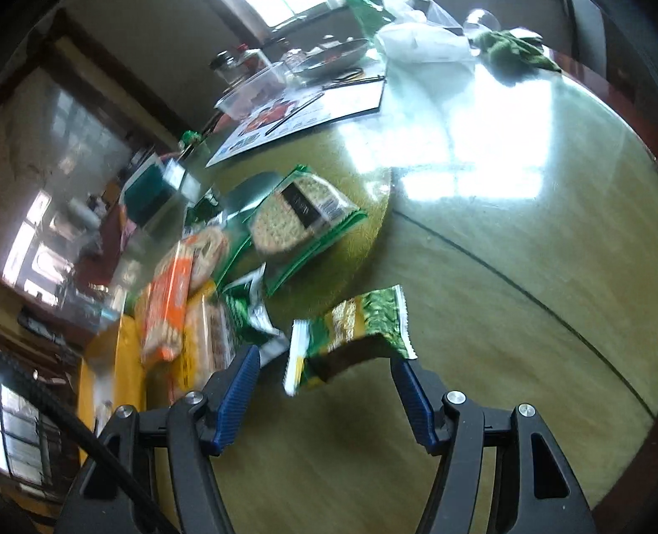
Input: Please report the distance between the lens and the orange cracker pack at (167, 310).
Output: The camera is 0.173 meters from the orange cracker pack at (167, 310).
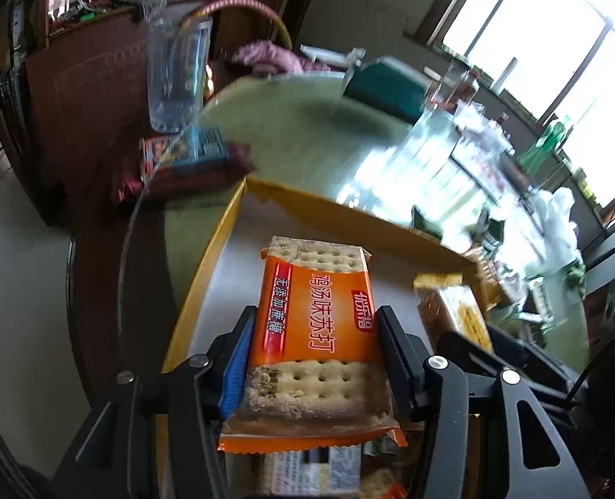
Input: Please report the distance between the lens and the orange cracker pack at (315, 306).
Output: The camera is 0.110 meters from the orange cracker pack at (315, 306).
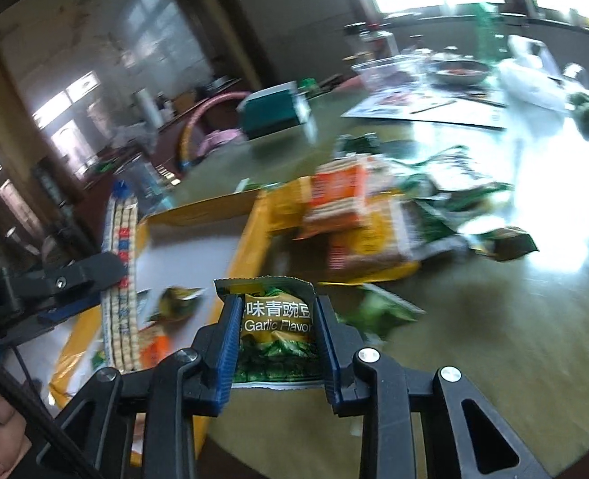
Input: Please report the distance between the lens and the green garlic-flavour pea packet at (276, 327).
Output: The camera is 0.104 meters from the green garlic-flavour pea packet at (276, 327).
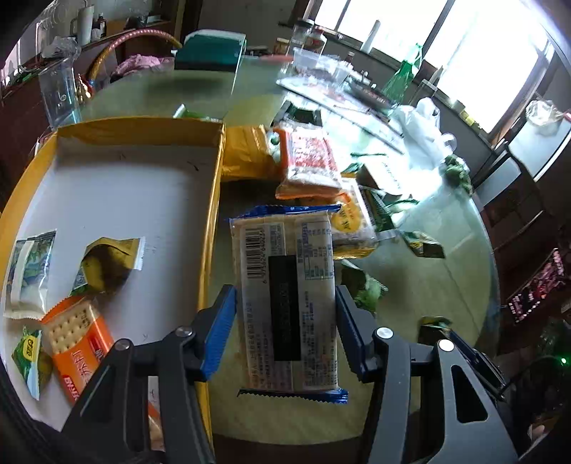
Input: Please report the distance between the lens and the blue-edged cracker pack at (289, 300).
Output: The camera is 0.110 meters from the blue-edged cracker pack at (289, 300).
